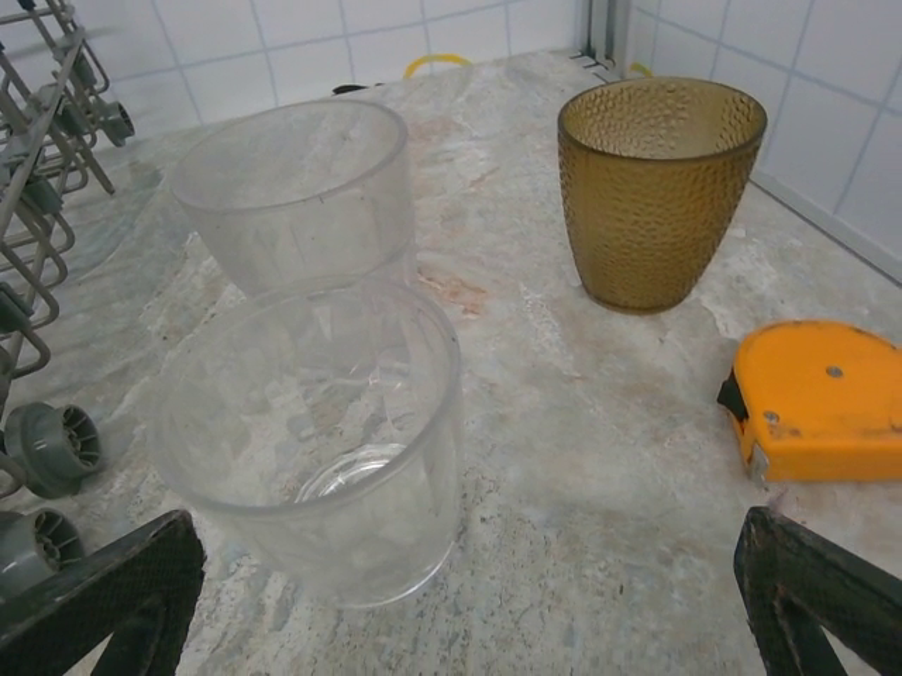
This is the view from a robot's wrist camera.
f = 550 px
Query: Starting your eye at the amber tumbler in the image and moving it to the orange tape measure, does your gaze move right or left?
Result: right
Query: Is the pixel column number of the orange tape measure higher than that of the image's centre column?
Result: yes
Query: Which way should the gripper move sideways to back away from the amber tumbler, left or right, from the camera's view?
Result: left
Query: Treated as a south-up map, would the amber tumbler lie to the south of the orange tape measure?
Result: yes
